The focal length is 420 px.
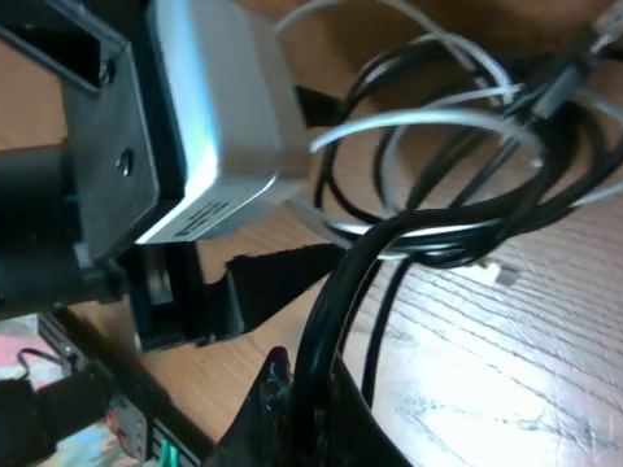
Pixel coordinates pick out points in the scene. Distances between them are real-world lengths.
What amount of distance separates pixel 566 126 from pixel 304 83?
0.509 feet

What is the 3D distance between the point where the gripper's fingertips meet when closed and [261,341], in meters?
0.256

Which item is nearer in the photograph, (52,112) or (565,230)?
(565,230)

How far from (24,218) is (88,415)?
1.401 feet

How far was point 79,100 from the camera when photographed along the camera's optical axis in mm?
92

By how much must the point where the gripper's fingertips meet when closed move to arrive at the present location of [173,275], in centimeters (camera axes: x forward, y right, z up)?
(3.4, -3.8, 2.1)

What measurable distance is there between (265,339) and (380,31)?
0.236 meters

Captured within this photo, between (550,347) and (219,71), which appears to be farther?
(550,347)

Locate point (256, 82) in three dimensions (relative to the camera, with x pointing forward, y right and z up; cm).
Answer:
(7.9, -1.0, 2.8)

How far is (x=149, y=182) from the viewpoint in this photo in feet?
0.238

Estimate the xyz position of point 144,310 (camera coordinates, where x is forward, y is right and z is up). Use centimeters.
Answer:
(12.1, -4.9, -2.3)

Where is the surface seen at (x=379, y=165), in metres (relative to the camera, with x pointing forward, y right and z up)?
(0.253, 0.040, 0.041)

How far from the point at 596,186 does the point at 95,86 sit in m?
0.184

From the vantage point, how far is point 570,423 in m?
0.213

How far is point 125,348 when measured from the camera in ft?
1.626

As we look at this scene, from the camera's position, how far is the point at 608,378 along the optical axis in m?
0.201

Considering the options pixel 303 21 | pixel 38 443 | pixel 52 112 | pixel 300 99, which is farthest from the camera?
pixel 52 112

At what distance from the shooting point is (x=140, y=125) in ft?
0.236

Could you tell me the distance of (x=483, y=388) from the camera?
0.777 feet

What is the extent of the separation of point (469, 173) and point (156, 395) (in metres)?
0.410

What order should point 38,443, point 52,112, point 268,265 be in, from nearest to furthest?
1. point 268,265
2. point 38,443
3. point 52,112

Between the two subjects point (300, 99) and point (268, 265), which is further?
point (300, 99)

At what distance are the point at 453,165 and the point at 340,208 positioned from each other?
0.255 feet

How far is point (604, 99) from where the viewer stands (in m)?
0.185

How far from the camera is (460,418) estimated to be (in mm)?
248

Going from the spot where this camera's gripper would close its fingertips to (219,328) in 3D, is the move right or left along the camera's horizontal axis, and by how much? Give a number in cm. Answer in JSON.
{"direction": "left", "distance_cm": 2.5}

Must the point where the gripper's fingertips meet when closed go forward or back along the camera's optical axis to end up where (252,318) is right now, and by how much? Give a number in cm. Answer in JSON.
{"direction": "forward", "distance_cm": 3.3}
